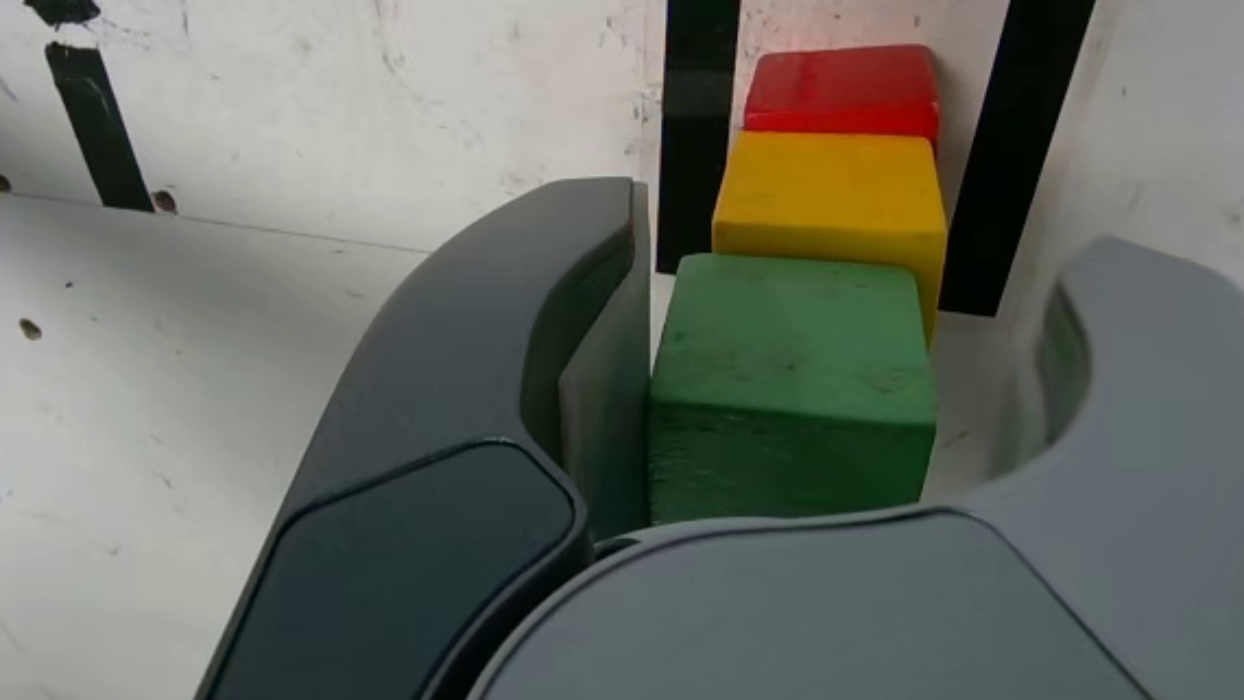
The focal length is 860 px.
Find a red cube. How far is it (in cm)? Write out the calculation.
Location: (843, 92)
Endpoints: (753, 77), (939, 100)
Apparent size = √((939 − 753)² + (100 − 77)²) = 187 px
True size ≈ 4.3 cm
Depth = focal length × true size ÷ apparent size = 860 × 4.3 ÷ 187 = 19.8 cm
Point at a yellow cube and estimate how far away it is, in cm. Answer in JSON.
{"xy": [832, 197], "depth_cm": 15.0}
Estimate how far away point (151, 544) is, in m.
0.40
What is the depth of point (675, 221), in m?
0.24
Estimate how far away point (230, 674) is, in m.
0.06
